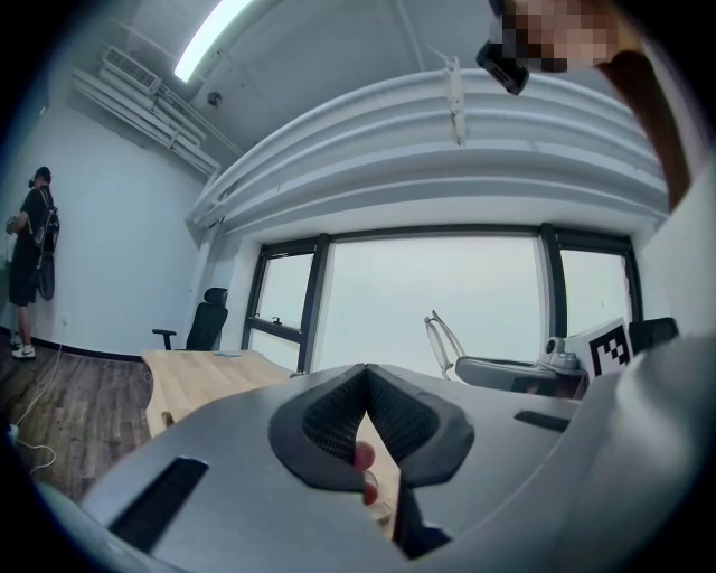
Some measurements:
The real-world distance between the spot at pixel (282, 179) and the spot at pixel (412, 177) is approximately 0.87 m.
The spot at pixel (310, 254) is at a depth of 1.49 m.
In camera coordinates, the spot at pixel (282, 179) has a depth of 1.01 m.
